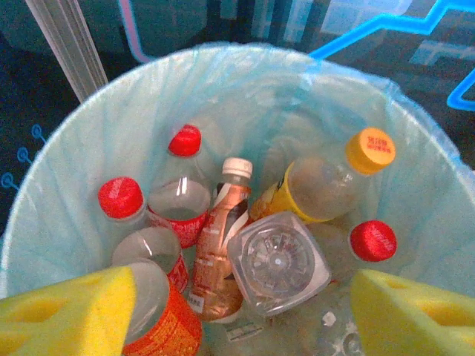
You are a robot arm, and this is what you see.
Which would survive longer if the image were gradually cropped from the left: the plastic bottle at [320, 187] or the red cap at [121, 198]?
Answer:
the plastic bottle
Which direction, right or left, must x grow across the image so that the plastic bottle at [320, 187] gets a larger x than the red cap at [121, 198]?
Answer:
right
